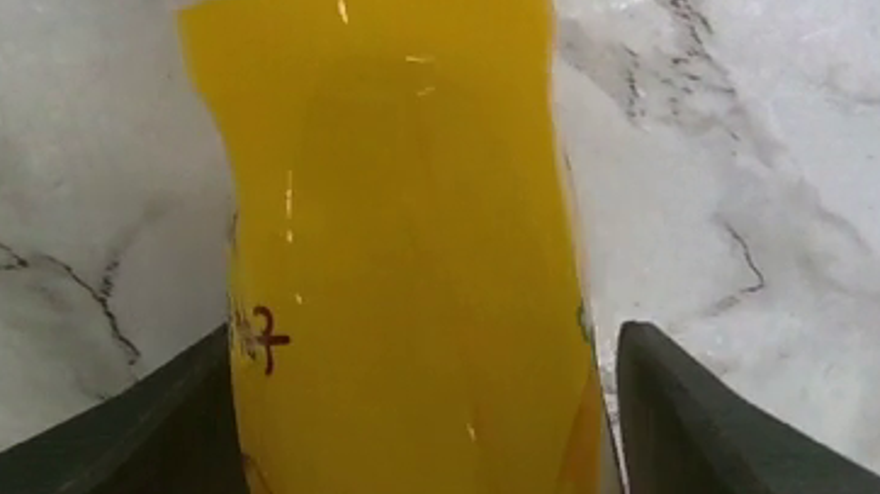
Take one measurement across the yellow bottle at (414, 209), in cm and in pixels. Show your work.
Actual size: about 3.9 cm
Edges: (233, 237), (565, 186)
Size in the image = sqrt((565 - 233)^2 + (237 - 186)^2) = 336 px
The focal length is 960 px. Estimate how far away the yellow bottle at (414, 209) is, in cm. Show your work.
Depth = focal length * actual size / size in the image = 960 * 3.9 / 336 = 11.1 cm
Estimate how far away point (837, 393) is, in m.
0.184
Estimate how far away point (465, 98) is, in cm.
10.5
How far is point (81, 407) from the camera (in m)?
0.151
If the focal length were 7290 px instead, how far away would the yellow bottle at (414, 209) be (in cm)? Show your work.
Depth = focal length * actual size / size in the image = 7290 * 3.9 / 336 = 84.6 cm
